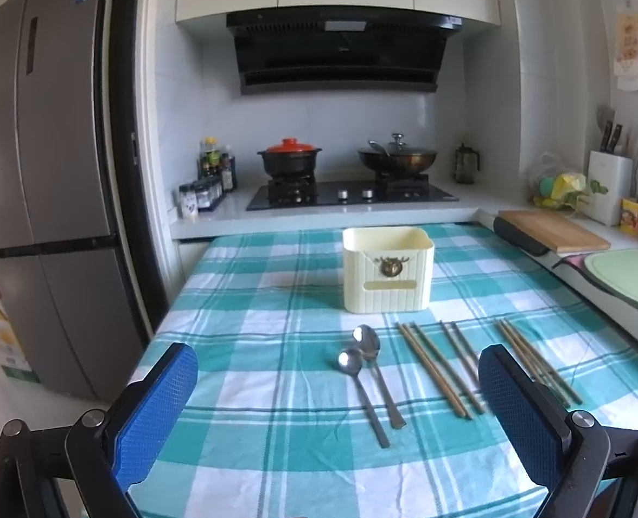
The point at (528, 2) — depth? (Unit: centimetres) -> 81.4 cm.
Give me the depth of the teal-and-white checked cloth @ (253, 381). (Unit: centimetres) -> 45.5 cm.
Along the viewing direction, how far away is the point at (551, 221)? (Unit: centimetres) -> 81.4 cm.
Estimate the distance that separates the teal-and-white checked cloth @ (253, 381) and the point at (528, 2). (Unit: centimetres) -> 151.9 cm.
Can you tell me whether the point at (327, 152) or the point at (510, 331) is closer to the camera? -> The point at (510, 331).
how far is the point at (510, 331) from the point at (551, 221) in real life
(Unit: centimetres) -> 52.4 cm.
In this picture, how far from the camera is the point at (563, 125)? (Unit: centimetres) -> 96.3 cm.
